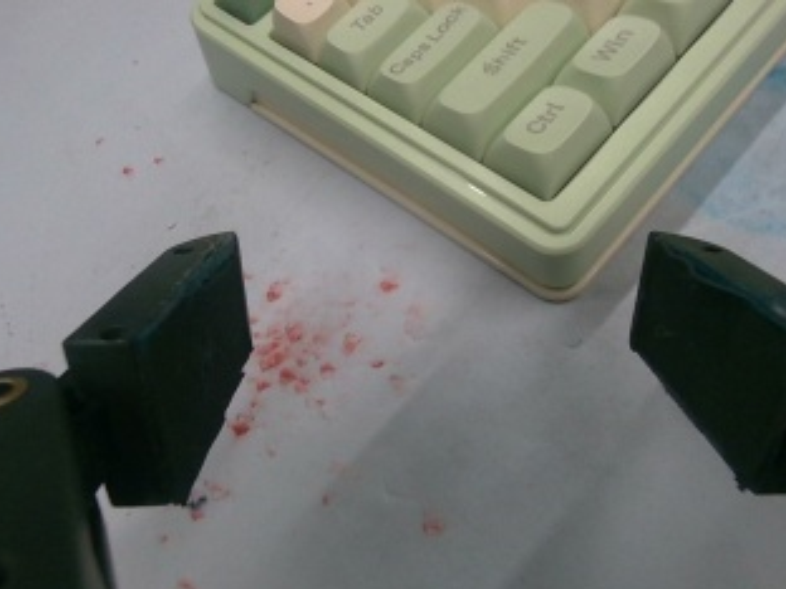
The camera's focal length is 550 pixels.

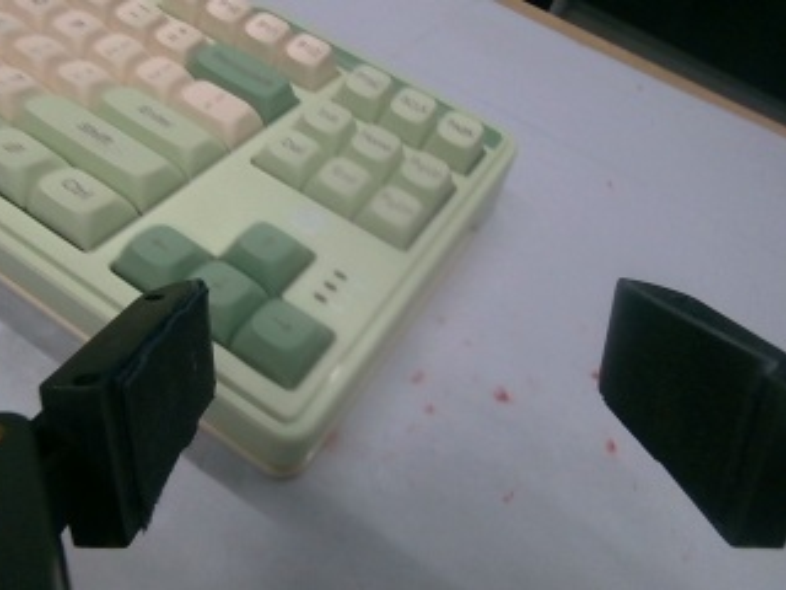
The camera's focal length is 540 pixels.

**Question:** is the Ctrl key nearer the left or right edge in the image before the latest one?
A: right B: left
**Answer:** A

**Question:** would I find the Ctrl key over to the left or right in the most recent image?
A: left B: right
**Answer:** A

